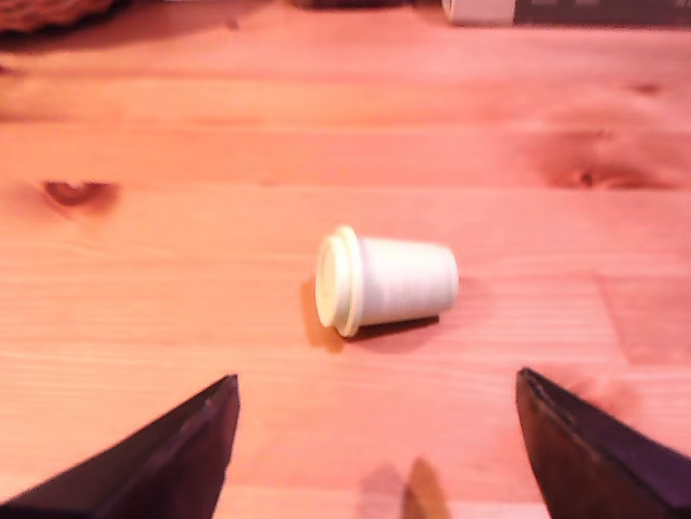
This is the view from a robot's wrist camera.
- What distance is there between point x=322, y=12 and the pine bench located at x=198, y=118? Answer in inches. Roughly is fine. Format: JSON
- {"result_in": 6}
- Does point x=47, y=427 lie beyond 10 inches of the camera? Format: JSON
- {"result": false}
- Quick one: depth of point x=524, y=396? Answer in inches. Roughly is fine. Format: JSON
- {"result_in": 5}
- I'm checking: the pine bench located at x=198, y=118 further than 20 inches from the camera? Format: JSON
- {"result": false}
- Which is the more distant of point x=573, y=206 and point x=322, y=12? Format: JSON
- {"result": "point x=322, y=12"}
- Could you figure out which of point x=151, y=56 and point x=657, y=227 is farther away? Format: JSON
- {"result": "point x=151, y=56"}
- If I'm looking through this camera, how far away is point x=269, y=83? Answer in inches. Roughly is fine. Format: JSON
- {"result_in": 13}
